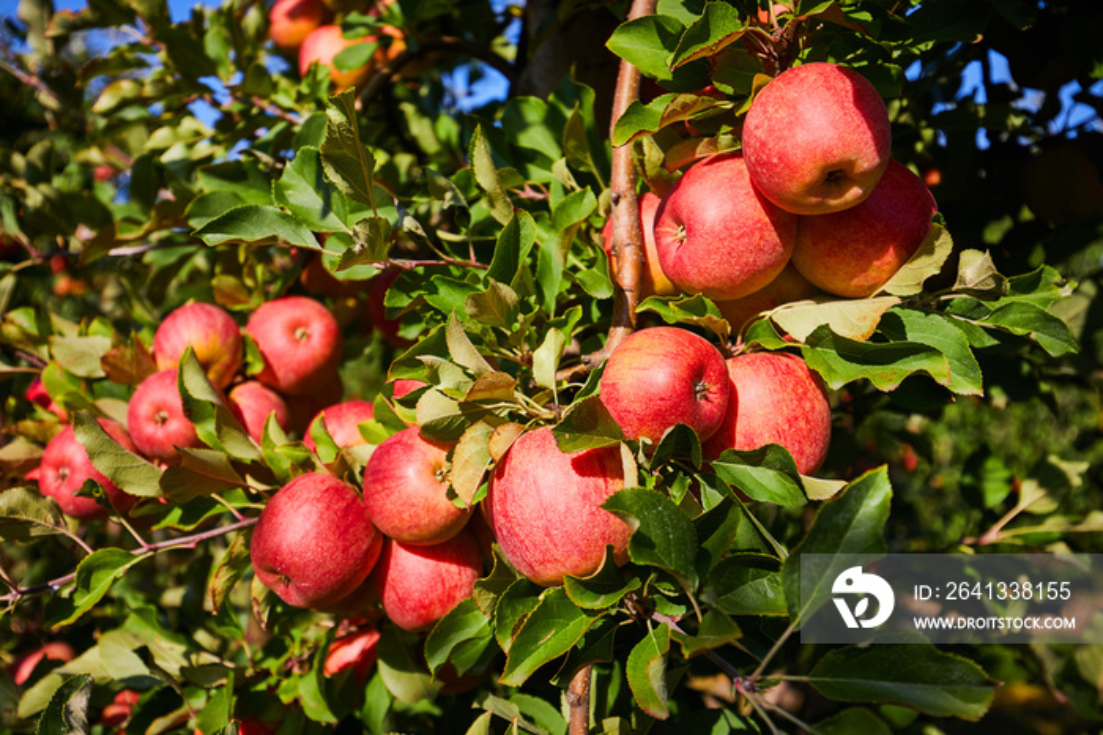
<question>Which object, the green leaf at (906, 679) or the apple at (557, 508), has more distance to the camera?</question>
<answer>The apple</answer>
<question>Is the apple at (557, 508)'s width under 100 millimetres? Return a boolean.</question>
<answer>True</answer>
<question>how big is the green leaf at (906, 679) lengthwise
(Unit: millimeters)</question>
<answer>Approximately 82 millimetres</answer>
